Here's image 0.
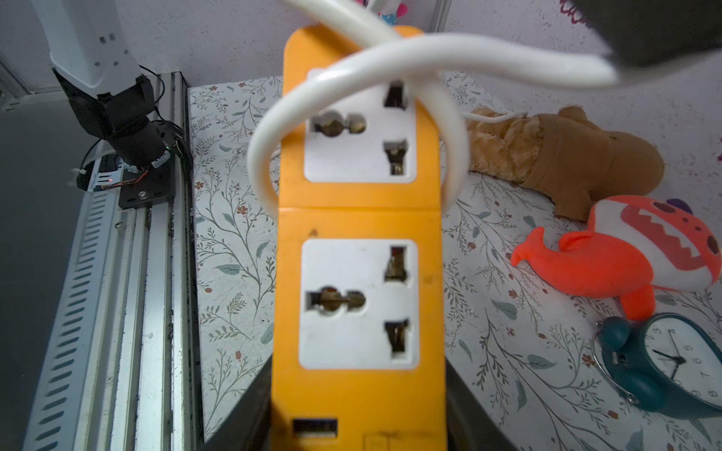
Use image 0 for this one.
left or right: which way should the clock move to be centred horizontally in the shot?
left
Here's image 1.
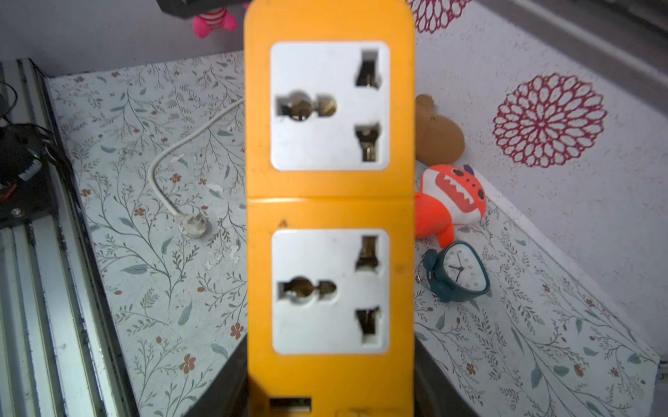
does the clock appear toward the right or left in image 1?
right
